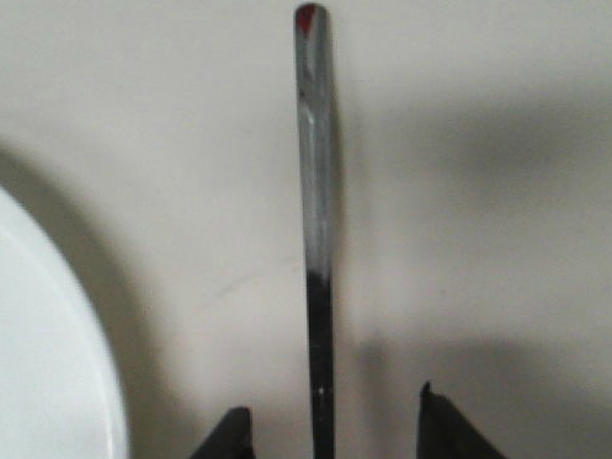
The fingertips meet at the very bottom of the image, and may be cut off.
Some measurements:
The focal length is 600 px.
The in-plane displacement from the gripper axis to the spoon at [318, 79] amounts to 0.6 cm to the left and 6.4 cm up.
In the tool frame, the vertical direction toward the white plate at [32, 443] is down.
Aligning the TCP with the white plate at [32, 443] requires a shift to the left.
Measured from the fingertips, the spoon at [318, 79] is 9.5 cm away.
